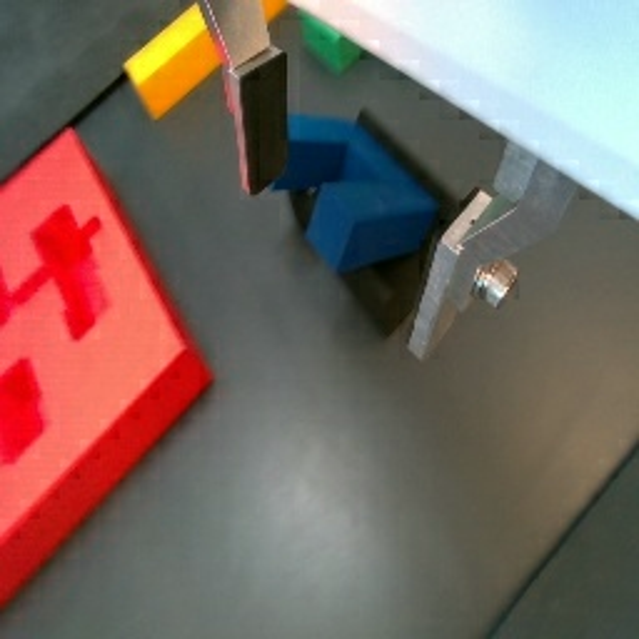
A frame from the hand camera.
1. Work out how far the surface at (x=108, y=293) is from the camera's viewpoint. Use cm.
29.4
2. Report the depth value at the surface at (x=438, y=58). Use cm.
7.1
3. Is the surface at (x=101, y=510) farther from the camera than the surface at (x=502, y=475)? (Y/N)
Y
4. How far from the camera would you say the surface at (x=383, y=38) is? Use cm.
7.7
